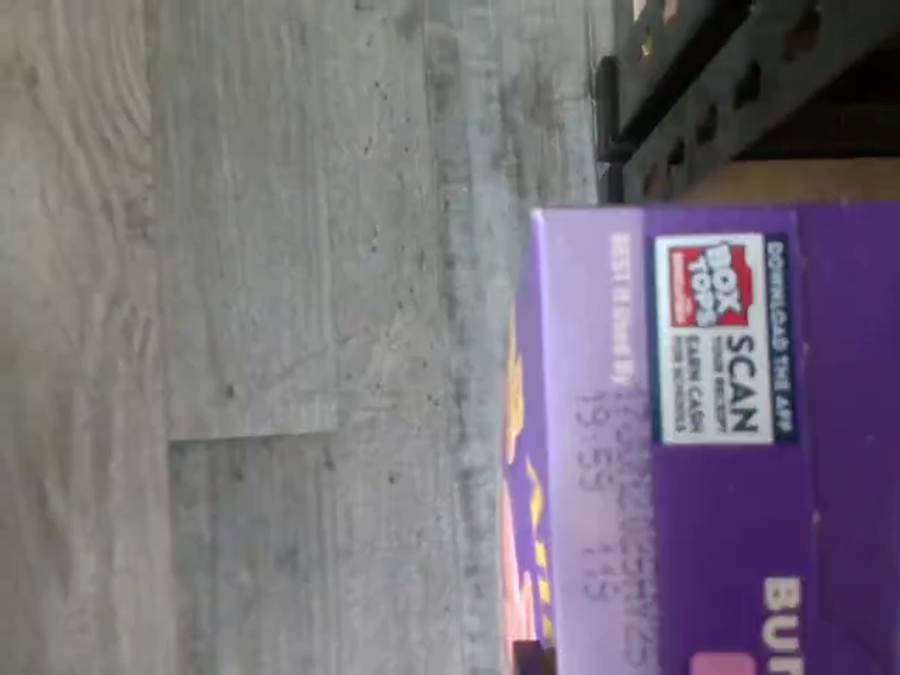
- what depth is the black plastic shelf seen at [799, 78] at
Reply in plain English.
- Approximately 8.3 inches.
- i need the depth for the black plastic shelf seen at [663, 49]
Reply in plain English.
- Close to 13.0 inches.
